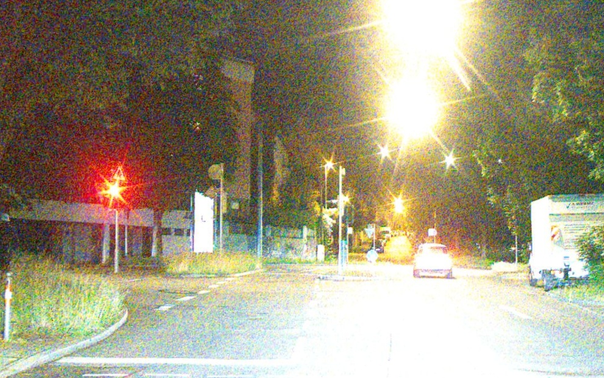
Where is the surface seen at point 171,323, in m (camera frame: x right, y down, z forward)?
(-2.38, 2.37, 18.50)

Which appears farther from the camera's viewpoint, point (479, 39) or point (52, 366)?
point (479, 39)

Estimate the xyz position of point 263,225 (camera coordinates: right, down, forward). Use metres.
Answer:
(-2.66, 2.43, 69.41)

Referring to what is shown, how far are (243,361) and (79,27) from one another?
346 inches

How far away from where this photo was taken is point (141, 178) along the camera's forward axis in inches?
1904

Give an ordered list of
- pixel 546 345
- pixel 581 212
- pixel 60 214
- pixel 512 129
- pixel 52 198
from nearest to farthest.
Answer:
pixel 546 345 → pixel 581 212 → pixel 512 129 → pixel 52 198 → pixel 60 214

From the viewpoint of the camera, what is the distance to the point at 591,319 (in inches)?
811

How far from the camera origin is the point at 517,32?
42356 millimetres

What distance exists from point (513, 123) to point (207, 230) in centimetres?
2174

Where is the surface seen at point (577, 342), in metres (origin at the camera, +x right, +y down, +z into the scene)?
(4.41, 2.36, 15.41)

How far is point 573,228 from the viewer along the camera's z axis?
30.8 metres

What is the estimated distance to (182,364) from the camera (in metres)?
12.6

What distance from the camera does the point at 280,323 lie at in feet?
60.8

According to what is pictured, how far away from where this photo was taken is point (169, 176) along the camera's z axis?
49928 mm

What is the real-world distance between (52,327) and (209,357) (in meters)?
3.23

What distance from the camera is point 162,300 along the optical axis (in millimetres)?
24554

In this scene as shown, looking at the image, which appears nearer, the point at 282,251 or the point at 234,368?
the point at 234,368

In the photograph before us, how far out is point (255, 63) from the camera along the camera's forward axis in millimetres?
75083

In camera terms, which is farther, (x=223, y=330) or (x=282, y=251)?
(x=282, y=251)

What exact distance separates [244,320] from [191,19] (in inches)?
285

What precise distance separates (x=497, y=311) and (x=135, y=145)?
30.4 meters

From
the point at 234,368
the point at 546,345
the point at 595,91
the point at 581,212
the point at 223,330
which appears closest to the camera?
the point at 234,368

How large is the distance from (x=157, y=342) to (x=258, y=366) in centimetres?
336
